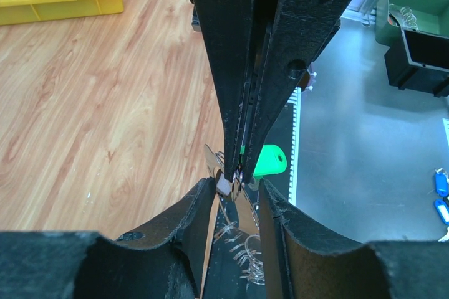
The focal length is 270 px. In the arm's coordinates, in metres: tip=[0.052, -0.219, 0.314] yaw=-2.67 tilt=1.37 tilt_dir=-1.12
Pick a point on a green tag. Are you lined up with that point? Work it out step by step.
Green tag: at (270, 165)
Spot straight below the gripper: (214, 252)
Error right in the picture ≈ 0.028 m
Error up in the picture ≈ 0.025 m
Picture right, in the arm's axes = (cos(yaw), sin(yaw)) = (cos(-2.67), sin(-2.67)) = (-0.891, -0.454)
Picture up, in the arm's axes = (-sin(yaw), cos(yaw)) = (0.454, -0.891)
Move = error right · picture right + error up · picture up = 0.028 · (-0.891, -0.454) + 0.025 · (0.454, -0.891) = (-0.014, -0.035) m
Target = tip + move = (0.052, -0.219) + (-0.014, -0.035) = (0.038, -0.254) m
Length of the move = √((-0.014)² + (-0.035)²) = 0.038 m
Lined up (within 0.02 m)? 0.038 ≥ 0.02, so no
